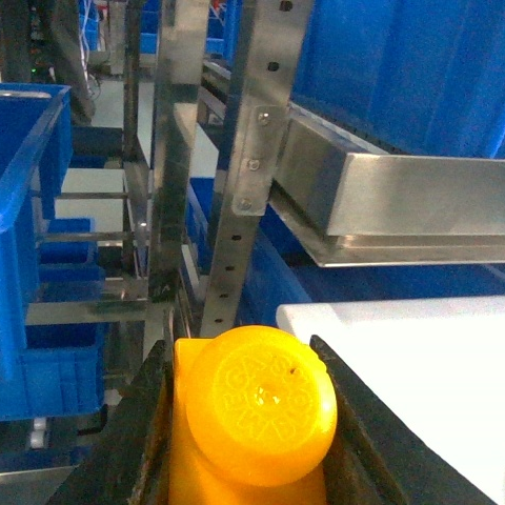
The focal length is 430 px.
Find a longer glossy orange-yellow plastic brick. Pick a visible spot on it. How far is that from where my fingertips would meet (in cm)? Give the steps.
Where the fingertips would meet: at (235, 359), depth ≈ 10.0 cm
Longer glossy orange-yellow plastic brick: at (258, 417), depth ≈ 6.8 cm
Ahead = object depth − fingertip depth = 6.8 − 10.0 = -3.2 cm
Right of the fingertips ≈ 0.1 cm
Down from the fingertips ≈ 0.2 cm
Distance = √(ahead² + right² + down²) = √((-3.2)² + 0.1² + 0.2²) = 3.2 cm
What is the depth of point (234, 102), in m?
0.422
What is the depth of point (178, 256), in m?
0.487
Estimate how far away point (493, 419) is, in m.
0.365
